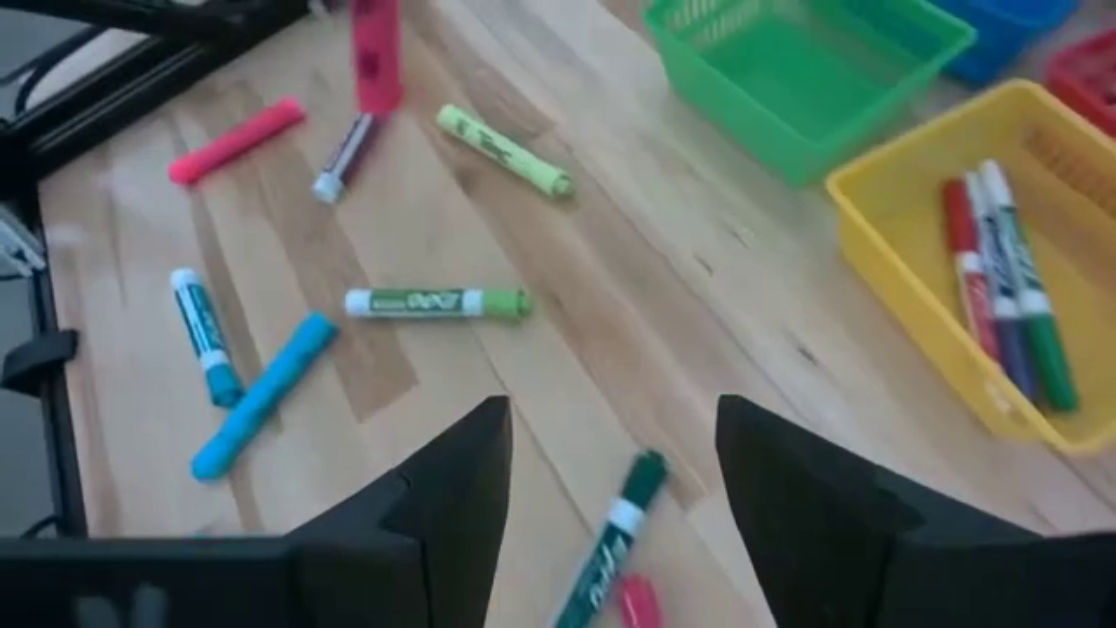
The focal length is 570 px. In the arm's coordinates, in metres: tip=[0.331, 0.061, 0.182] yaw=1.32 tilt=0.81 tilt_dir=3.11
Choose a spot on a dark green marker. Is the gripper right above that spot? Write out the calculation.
Dark green marker: pixel (614, 517)
Where the gripper would land: (666, 512)
Offset right in the image ≈ -0.024 m
Offset up in the image ≈ -0.003 m
Image right, in the arm's axes = (cos(yaw), sin(yaw)) = (cos(1.32), sin(1.32)) = (0.248, 0.969)
Image up, in the arm's axes = (-sin(yaw), cos(yaw)) = (-0.969, 0.248)
Move = offset right × image right + offset up × image up = -0.024 × (0.248, 0.969) + (-0.003) × (-0.969, 0.248) = (-0.003, -0.024) m
Goal = tip + move = (0.331, 0.061) + (-0.003, -0.024) = (0.328, 0.037) m
Distance to move = √((-0.003)² + (-0.024)²) = 0.024 m
Lined up (within 0.02 m)? 0.024 ≥ 0.02, so no
